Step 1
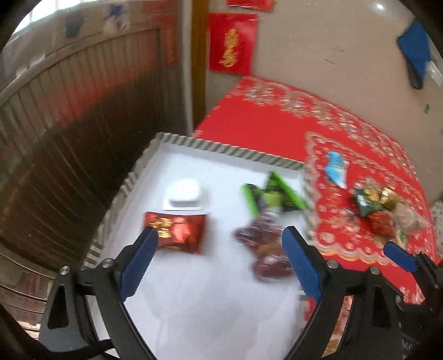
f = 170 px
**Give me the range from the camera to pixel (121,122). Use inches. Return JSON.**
{"answer_in": 14.0}

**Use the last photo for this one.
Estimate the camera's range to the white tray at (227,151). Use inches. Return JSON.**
{"answer_in": 9.2}

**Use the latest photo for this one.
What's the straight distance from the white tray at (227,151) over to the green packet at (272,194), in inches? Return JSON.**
{"answer_in": 3.4}

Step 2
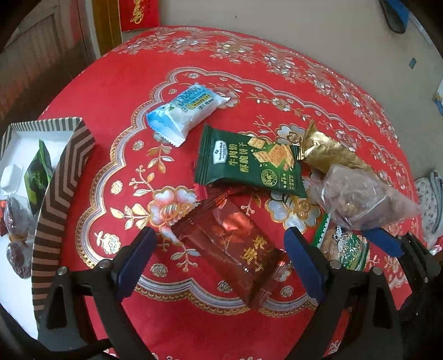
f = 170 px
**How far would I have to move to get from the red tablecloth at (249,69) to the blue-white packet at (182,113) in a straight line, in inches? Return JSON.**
{"answer_in": 7.0}

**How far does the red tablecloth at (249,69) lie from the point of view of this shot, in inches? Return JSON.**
{"answer_in": 9.2}

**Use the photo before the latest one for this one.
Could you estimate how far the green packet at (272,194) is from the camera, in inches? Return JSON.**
{"answer_in": 7.5}

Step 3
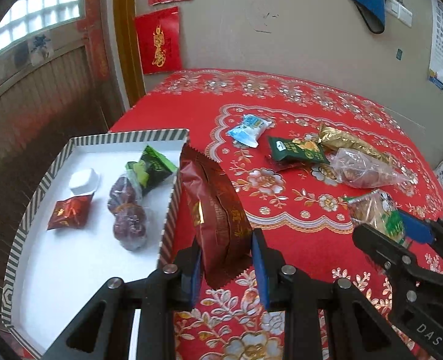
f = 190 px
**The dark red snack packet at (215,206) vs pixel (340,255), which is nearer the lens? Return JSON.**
{"answer": "dark red snack packet at (215,206)"}

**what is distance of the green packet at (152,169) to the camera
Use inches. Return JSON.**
{"answer_in": 7.9}

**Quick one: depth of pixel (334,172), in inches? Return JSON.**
{"answer_in": 9.8}

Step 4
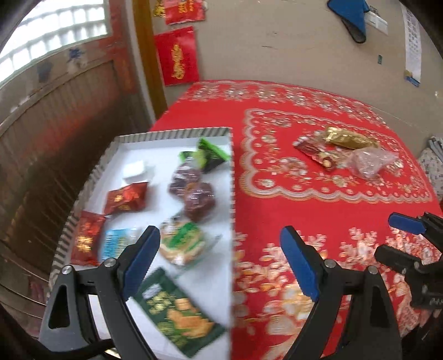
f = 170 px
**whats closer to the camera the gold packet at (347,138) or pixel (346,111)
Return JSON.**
{"answer": "gold packet at (347,138)"}

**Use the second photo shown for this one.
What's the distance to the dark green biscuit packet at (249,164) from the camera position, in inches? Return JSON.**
{"answer_in": 5.0}

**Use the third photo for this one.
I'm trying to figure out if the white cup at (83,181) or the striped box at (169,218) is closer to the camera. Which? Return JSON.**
{"answer": "striped box"}

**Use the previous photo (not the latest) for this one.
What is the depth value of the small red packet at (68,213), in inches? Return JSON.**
{"answer_in": 6.5}

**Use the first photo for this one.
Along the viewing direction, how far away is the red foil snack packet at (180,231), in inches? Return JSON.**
{"answer_in": 6.6}

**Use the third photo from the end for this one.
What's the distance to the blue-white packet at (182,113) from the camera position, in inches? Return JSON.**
{"answer_in": 5.5}

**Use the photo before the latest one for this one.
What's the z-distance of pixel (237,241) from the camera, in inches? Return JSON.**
{"answer_in": 3.9}

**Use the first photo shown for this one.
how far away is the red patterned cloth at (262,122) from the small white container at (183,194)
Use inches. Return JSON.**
{"answer_in": 9.4}

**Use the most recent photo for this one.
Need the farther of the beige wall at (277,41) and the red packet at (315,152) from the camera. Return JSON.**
{"answer": "beige wall"}

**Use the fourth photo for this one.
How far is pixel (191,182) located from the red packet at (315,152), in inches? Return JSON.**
{"answer_in": 8.7}

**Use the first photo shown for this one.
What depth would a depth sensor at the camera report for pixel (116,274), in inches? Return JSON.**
{"answer_in": 2.4}

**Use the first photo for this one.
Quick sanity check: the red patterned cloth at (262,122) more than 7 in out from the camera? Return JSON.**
{"answer": true}

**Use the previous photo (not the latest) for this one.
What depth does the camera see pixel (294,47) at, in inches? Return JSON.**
{"answer_in": 19.0}

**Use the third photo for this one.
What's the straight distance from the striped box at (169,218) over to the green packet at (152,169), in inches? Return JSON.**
{"answer_in": 2.7}

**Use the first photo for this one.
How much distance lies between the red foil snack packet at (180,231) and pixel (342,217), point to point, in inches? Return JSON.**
{"answer_in": 9.3}

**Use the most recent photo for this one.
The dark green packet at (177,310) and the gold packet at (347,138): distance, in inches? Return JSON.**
{"answer_in": 15.9}

